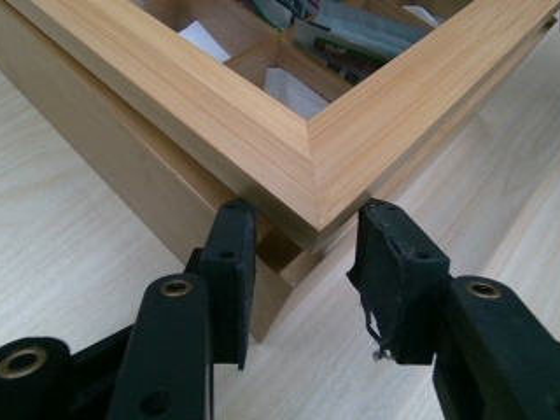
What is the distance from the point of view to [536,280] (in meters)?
0.210

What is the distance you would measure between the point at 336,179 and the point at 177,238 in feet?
0.310

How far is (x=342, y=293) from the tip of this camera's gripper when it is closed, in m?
0.085

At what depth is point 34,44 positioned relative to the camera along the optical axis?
0.483ft

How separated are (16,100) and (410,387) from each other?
25.9cm

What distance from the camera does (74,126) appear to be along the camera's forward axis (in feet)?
0.587

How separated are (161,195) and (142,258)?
5.7 cm

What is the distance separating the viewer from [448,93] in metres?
0.119

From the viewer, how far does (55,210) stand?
185 millimetres

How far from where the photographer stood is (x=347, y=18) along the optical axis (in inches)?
6.19

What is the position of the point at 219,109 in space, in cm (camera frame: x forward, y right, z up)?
(9.6, -1.5, 2.5)

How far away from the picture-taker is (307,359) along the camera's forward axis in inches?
6.66

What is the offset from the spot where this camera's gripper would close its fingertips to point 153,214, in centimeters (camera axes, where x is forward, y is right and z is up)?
(5.4, -6.5, 0.6)

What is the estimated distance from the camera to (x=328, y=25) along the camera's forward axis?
0.150 meters

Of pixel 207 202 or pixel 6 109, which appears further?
pixel 6 109

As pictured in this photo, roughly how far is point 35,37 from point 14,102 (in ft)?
0.315

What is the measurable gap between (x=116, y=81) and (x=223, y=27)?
0.317 ft

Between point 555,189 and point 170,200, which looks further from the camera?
point 555,189

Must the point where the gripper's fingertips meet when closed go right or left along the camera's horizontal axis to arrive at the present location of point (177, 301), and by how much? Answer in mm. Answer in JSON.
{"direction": "left", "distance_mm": 27}

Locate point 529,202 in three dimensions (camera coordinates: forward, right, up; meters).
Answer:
(0.240, 0.158, 0.005)

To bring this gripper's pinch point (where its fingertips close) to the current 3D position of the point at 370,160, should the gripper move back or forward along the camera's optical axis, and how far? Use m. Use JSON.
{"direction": "back", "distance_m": 0.018}

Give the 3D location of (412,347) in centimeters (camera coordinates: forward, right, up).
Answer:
(8.0, 2.8, -2.9)

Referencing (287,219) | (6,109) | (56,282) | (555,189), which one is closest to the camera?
(287,219)

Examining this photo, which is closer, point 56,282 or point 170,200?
point 170,200

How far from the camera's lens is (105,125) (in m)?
0.136

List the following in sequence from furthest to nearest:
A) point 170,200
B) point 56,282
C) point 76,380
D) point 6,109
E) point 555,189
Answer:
point 555,189 > point 6,109 > point 56,282 > point 170,200 > point 76,380

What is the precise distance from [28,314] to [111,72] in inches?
4.57
